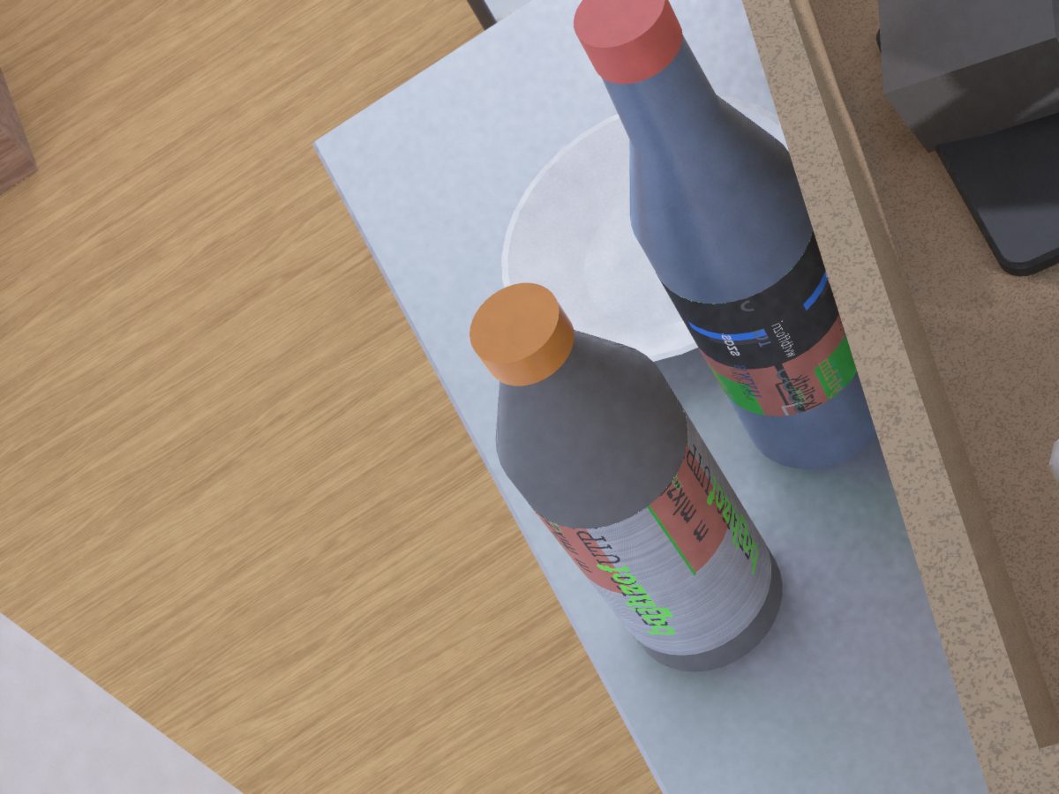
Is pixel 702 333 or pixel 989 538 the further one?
pixel 702 333

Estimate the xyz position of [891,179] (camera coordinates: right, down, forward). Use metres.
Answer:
(0.153, -0.092, 0.803)

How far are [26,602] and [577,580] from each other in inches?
61.17

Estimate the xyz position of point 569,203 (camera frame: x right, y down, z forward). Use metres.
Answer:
(0.018, -0.087, 0.854)

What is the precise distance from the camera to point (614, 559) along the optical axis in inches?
25.45

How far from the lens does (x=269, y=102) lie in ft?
8.192

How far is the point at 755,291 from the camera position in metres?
0.653

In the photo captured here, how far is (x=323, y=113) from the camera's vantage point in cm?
244.4

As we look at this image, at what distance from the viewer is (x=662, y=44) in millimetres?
582

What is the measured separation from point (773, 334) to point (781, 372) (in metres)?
0.023

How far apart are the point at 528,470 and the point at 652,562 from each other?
6.2 centimetres

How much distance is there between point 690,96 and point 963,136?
22.6 centimetres

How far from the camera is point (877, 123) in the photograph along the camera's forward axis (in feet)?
2.699

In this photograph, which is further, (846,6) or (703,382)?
(846,6)

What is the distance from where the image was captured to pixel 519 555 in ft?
6.402

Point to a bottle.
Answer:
(729, 239)

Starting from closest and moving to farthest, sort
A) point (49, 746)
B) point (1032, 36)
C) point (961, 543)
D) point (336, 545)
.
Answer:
point (961, 543) < point (1032, 36) < point (49, 746) < point (336, 545)

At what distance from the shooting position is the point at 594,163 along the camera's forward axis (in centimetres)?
85.7
